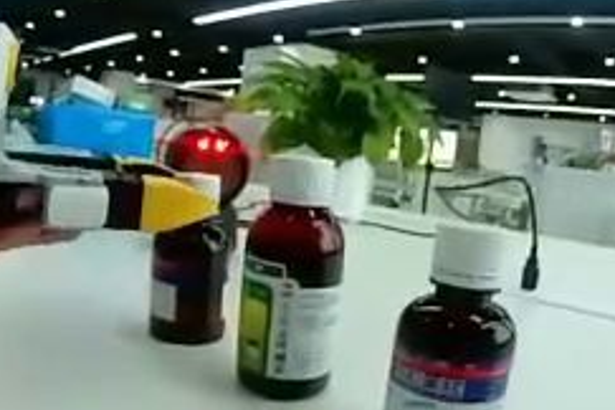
Moving sideways, through which edge could the blue label at pixel (446, 383) leave the frame after the shorter trip: right or left?
Right.

Suppose a robot labels objects in order along a horizontal pass, and the blue label at pixel (446, 383) gets a later label than the green label at pixel (289, 289). Did it start at the left or right?
Left.

